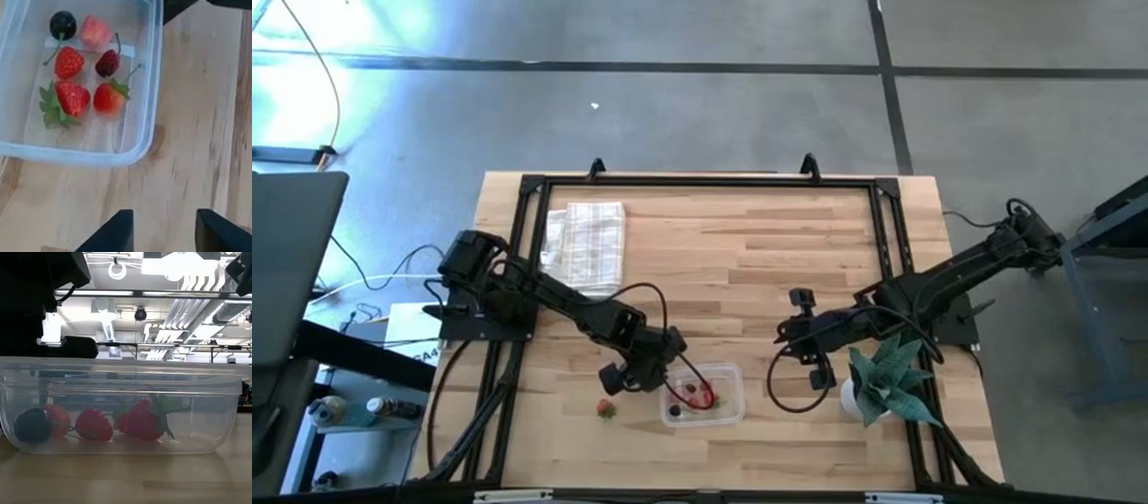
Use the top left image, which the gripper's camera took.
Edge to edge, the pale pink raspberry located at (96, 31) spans 2.8 cm.
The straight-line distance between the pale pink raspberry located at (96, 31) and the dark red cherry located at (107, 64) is 3.6 cm.
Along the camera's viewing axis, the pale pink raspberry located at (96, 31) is 31.8 cm out.
